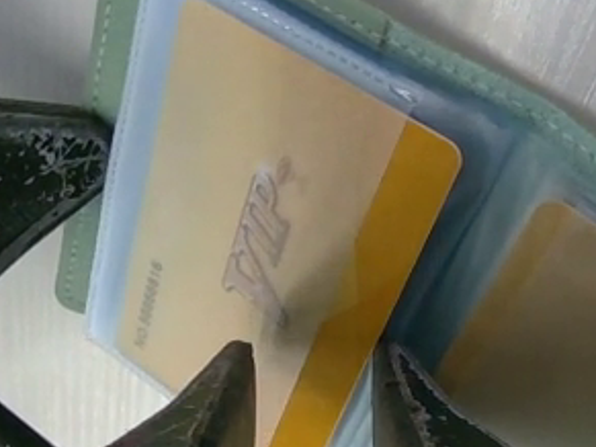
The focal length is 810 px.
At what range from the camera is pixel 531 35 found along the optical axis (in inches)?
4.53

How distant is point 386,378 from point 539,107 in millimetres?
46

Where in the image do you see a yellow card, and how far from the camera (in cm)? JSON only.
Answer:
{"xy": [273, 240], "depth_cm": 14.6}

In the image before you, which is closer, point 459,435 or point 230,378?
point 459,435

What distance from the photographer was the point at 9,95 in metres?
0.20

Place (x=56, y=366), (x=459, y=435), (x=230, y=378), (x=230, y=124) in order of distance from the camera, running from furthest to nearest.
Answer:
(x=56, y=366), (x=230, y=124), (x=230, y=378), (x=459, y=435)

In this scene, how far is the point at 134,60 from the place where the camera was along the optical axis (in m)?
0.15

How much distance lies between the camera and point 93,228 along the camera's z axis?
0.19 m

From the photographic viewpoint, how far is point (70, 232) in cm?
19.2

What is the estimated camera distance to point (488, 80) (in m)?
0.12

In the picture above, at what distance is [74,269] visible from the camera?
196 mm

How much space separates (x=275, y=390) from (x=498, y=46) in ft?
0.26

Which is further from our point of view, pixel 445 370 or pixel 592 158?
pixel 445 370

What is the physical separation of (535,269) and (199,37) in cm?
6.9

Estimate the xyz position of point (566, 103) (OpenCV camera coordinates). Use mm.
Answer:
(39, -17, 115)

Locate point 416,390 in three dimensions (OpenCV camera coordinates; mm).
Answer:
(17, 24, 114)

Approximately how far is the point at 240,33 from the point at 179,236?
4.5 cm

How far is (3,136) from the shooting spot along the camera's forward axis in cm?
15.8
